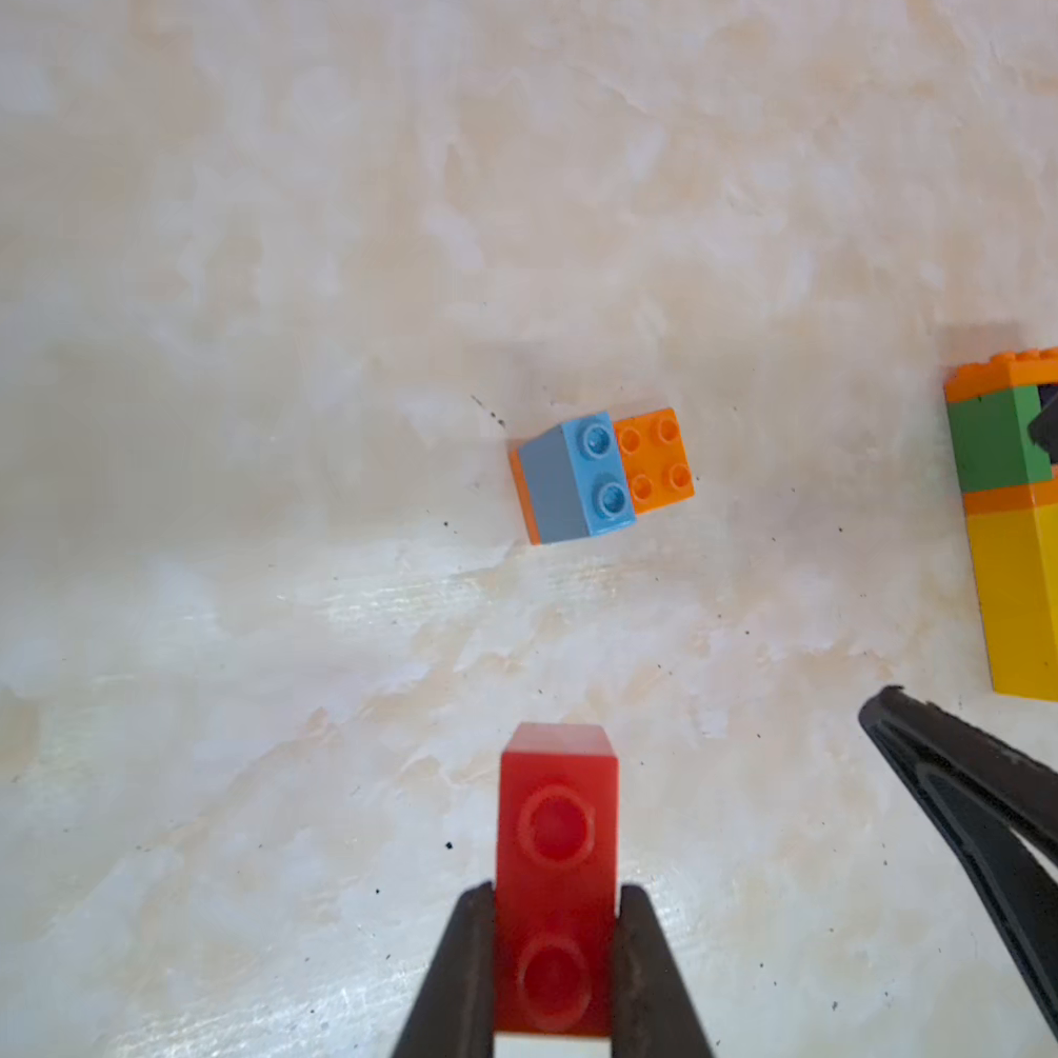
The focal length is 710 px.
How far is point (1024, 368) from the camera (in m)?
0.302
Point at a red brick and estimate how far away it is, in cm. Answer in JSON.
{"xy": [556, 816], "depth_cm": 8.7}
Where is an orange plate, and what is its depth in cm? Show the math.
Location: (658, 455)
Edge pixels: (643, 415), (666, 505)
Span in pixels = √((666 − 643)² + (505 − 415)²) = 93 px
True span ≈ 2.9 cm
Depth = focal length × true span ÷ span in pixels = 710 × 2.9 ÷ 93 = 22.1 cm
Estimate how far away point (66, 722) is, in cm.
19.0
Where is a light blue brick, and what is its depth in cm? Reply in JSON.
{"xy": [587, 473], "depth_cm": 20.1}
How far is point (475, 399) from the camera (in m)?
0.241
